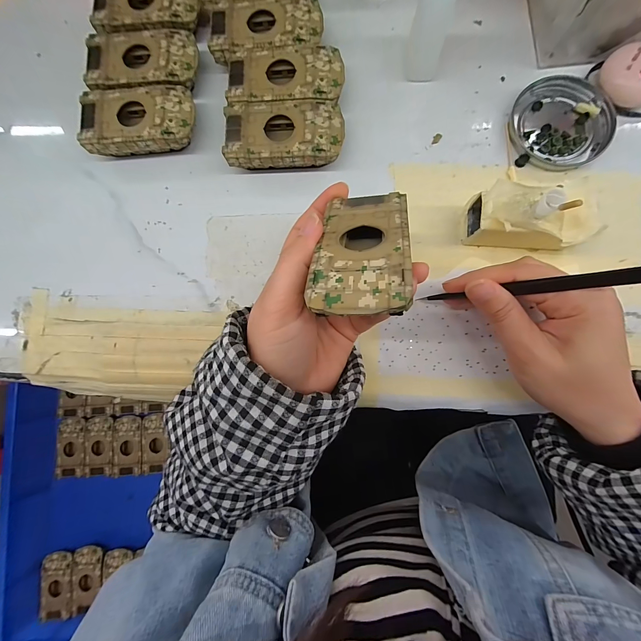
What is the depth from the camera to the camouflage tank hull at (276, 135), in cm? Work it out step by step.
Edges: (225, 136), (344, 132)
Real size across the line of sight ≈ 10.2 cm
Apparent size = √((344 - 225)² + (136 - 132)²) = 119 px
Focal length ≈ 300 px
Distance from the camera = focal length × real size / apparent size = 300 × 10.2 / 119 = 25.7 cm
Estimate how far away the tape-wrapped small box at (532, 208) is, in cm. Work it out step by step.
Edges: (464, 213), (601, 220)
Real size across the line of sight ≈ 10.1 cm
Apparent size = √((601 - 464)² + (220 - 213)²) = 137 px
Distance from the camera = focal length × real size / apparent size = 300 × 10.1 / 137 = 22.1 cm
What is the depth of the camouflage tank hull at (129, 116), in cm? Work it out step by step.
Edges: (79, 126), (195, 116)
Real size across the line of sight ≈ 10.2 cm
Apparent size = √((195 - 79)² + (126 - 116)²) = 116 px
Distance from the camera = focal length × real size / apparent size = 300 × 10.2 / 116 = 26.4 cm
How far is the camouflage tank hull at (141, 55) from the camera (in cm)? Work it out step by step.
Edges: (86, 60), (198, 58)
Real size across the line of sight ≈ 10.1 cm
Apparent size = √((198 - 86)² + (60 - 58)²) = 112 px
Distance from the camera = focal length × real size / apparent size = 300 × 10.1 / 112 = 27.1 cm
